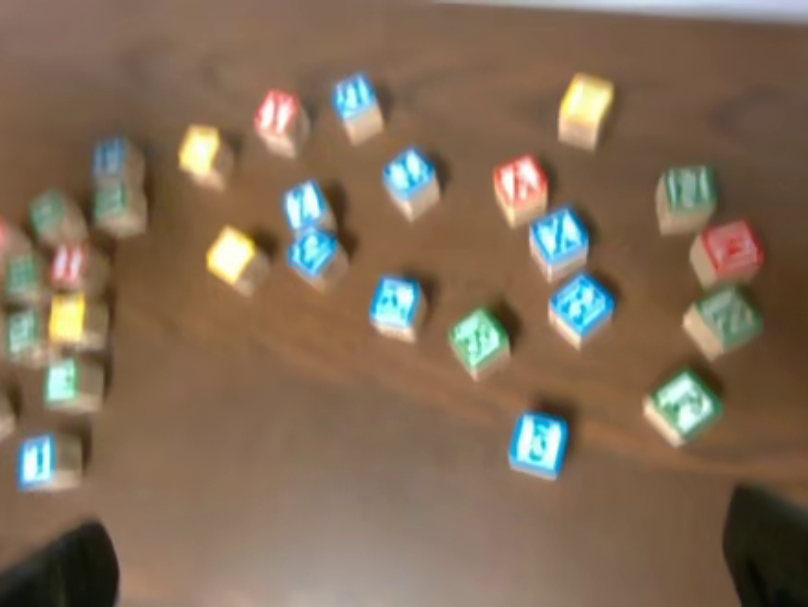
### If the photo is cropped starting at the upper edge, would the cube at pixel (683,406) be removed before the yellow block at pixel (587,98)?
no

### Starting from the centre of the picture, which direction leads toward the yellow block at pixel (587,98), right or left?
right

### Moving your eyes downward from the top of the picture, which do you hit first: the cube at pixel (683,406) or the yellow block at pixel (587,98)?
the yellow block

